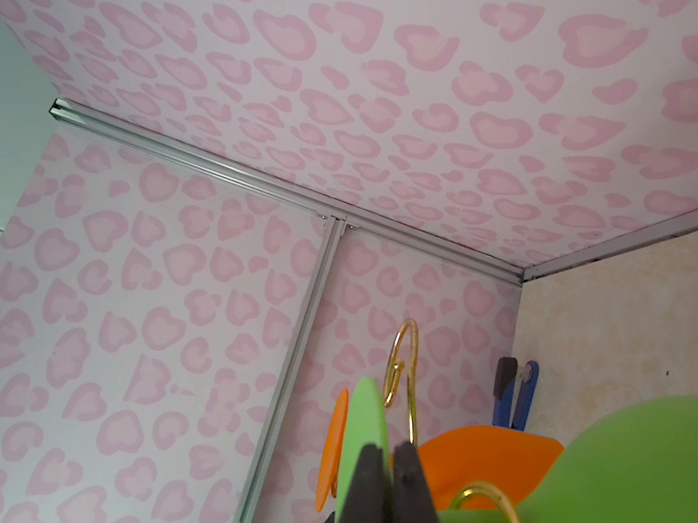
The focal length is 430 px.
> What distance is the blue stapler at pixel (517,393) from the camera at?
70.7 cm
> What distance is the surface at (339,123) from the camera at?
59.1 cm
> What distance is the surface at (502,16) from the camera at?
33.9 cm
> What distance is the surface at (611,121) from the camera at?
40.2 cm
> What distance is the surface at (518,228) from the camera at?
70.3 cm
